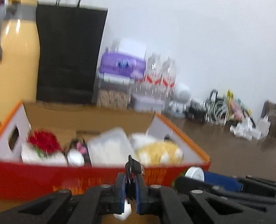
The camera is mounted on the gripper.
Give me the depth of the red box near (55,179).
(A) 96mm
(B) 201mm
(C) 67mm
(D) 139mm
(B) 201mm
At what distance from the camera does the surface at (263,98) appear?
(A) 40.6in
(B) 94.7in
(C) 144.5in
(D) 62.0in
(A) 40.6in
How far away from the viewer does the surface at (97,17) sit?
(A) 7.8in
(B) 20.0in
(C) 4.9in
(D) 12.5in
(B) 20.0in
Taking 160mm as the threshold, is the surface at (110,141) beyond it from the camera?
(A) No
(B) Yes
(B) Yes
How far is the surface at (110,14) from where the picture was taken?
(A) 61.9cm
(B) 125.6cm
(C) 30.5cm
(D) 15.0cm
(A) 61.9cm
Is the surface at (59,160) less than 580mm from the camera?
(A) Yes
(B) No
(A) Yes
